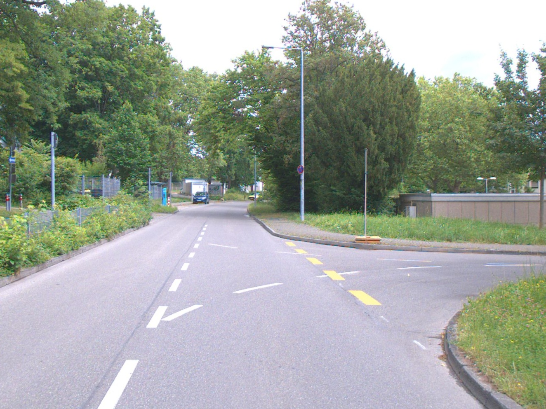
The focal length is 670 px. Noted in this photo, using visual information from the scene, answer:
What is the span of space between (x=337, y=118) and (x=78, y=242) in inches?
852

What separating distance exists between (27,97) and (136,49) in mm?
45808

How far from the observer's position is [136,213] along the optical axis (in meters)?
27.1

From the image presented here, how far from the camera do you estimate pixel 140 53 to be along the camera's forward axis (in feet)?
223

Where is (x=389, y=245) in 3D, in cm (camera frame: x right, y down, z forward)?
(376, 127, 2178)

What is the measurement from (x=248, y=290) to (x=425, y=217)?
61.7 feet

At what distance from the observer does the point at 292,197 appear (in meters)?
48.4

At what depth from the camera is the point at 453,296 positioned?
10985 millimetres

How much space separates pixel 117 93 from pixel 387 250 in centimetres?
5164

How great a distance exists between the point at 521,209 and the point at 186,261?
2137 centimetres

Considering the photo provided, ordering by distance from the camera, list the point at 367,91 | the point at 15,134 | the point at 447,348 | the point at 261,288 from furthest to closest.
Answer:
1. the point at 367,91
2. the point at 15,134
3. the point at 261,288
4. the point at 447,348

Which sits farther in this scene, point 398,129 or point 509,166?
point 398,129

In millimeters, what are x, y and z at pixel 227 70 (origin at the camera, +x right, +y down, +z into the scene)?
(-3112, -8834, 45633)

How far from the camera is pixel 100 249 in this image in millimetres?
18059

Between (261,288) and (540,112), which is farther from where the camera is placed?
(540,112)

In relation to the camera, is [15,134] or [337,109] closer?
[15,134]

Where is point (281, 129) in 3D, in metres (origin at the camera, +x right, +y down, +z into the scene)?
(0.58, -5.35, 49.79)

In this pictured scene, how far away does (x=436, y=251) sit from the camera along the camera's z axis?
69.7 feet

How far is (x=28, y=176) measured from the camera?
41.4m

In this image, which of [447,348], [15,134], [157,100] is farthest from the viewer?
[157,100]

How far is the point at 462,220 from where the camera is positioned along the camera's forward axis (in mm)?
27612

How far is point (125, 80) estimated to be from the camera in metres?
68.3

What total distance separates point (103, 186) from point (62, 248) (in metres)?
33.6
